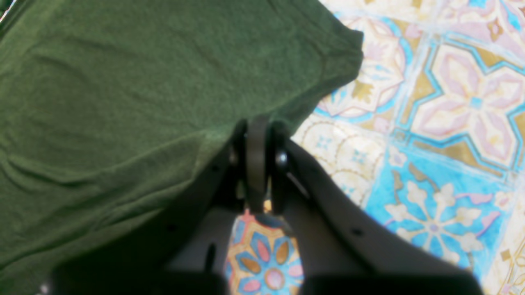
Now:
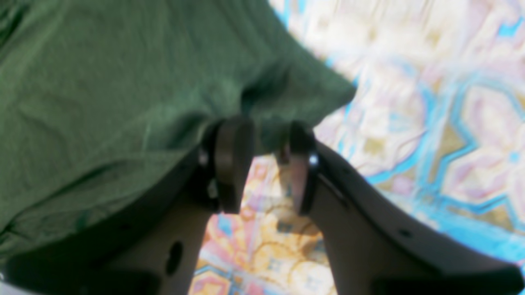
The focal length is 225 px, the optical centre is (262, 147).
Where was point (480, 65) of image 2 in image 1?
[451, 28]
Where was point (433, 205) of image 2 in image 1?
[404, 141]
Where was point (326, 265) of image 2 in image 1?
hidden
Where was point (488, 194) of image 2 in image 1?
[449, 132]
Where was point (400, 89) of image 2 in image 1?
[386, 45]
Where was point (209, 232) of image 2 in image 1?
hidden
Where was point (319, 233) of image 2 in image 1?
hidden
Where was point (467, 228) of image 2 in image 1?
[430, 159]
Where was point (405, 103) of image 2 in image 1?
[388, 56]
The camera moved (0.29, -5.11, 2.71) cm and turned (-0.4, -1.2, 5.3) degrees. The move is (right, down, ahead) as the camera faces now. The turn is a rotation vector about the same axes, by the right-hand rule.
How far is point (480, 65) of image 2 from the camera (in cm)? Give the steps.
Same point in image 1: (451, 28)
Lens distortion: small
With the camera's turn undone = (451, 28) rotated by (0.4, 1.2, -5.3) degrees = (448, 6)
Parallax in y = 6 − 65 = -59 px
Pixels from centre = 6 − 147 = -141 px
Depth = (focal length × move down − pixels from centre × move ahead) ÷ parallax = (225 × (-5.11) − (-141) × 2.71) ÷ (-59) = (-1149.75 − (-382.11)) ÷ (-59) = -767.64 ÷ (-59) = 13.0 cm
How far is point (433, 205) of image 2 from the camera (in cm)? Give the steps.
Same point in image 1: (404, 141)
Lens distortion: small
With the camera's turn undone = (404, 141) rotated by (0.4, 1.2, -5.3) degrees = (409, 126)
Parallax in y = 126 − 205 = -79 px
Pixels from centre = 126 − 147 = -21 px
Depth = (focal length × move down − pixels from centre × move ahead) ÷ parallax = (225 × (-5.11) − (-21) × 2.71) ÷ (-79) = (-1149.75 − (-56.91)) ÷ (-79) = -1092.84 ÷ (-79) = 13.8 cm
